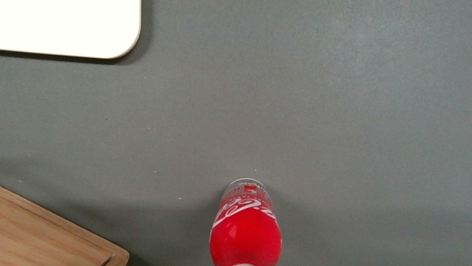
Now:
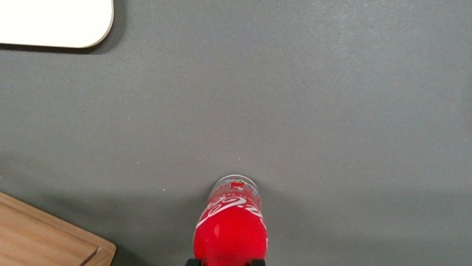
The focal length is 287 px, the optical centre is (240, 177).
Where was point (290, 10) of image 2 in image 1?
[310, 28]
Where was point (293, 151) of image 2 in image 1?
[309, 164]
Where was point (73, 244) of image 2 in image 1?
[88, 249]
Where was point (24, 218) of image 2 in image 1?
[42, 222]
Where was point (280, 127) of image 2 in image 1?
[296, 140]
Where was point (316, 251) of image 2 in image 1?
[329, 265]
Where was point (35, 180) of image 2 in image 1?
[53, 185]
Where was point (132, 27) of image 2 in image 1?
[157, 40]
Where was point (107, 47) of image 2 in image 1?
[132, 58]
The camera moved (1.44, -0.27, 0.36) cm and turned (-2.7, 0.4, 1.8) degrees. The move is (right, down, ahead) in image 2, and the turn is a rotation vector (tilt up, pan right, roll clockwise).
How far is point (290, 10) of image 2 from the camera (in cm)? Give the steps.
In image 1: (310, 28)
Lens distortion: small
With the camera's turn undone = (310, 28) rotated by (2.7, -0.4, -1.8) degrees = (305, 8)
Shift in x = 305 - 290 = 15 px
Pixels from centre = 305 - 240 = 65 px
Depth = (focal length × move right - pixels from centre × move ahead) / shift = (287 × 1.44 - 65 × 0.36) / 15 = (413.28 - 23.4) / 15 = 389.88 / 15 = 26.0 cm
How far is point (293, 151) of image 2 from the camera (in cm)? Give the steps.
In image 1: (309, 164)
Lens distortion: small
With the camera's turn undone = (309, 164) rotated by (2.7, -0.4, -1.8) degrees = (306, 148)
Shift in x = 306 - 293 = 13 px
Pixels from centre = 306 - 240 = 66 px
Depth = (focal length × move right - pixels from centre × move ahead) / shift = (287 × 1.44 - 66 × 0.36) / 13 = (413.28 - 23.76) / 13 = 389.52 / 13 = 30.0 cm
